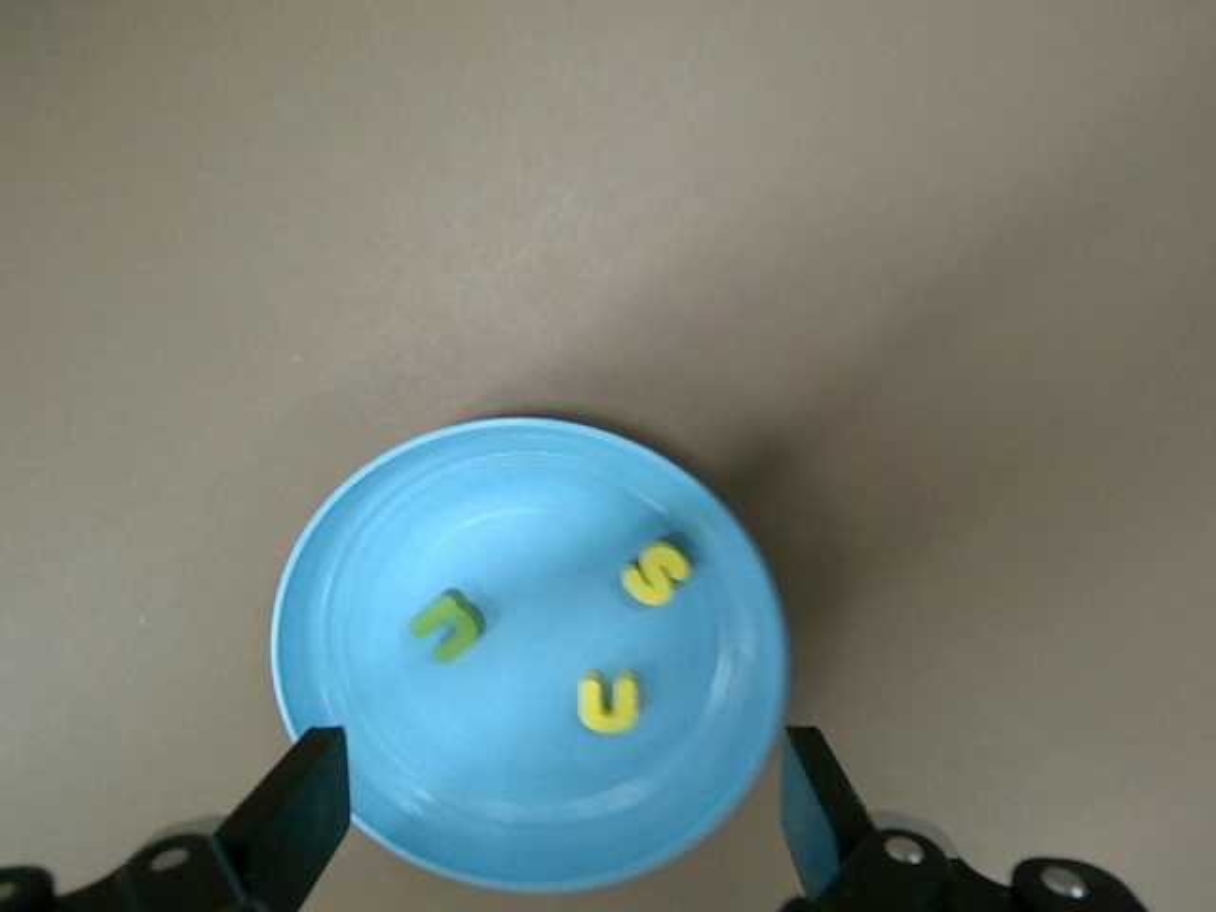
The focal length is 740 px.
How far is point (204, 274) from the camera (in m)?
0.277
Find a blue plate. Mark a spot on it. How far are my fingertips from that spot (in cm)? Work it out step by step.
Where the fingertips would meet: pixel (567, 742), depth: about 16.4 cm
Blue plate: pixel (363, 591), depth: about 29.4 cm
Ahead = object depth - fingertip depth = 29.4 - 16.4 = 13.0 cm
Right of the fingertips: about -9.0 cm
Down from the fingertips: about -1.1 cm
Straight-line distance = sqrt(ahead^2 + right^2 + down^2) = sqrt(13.0^2 + (-9.0)^2 + (-1.1)^2) = 15.8 cm
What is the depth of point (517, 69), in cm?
26.0
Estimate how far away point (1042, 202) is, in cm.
26.6
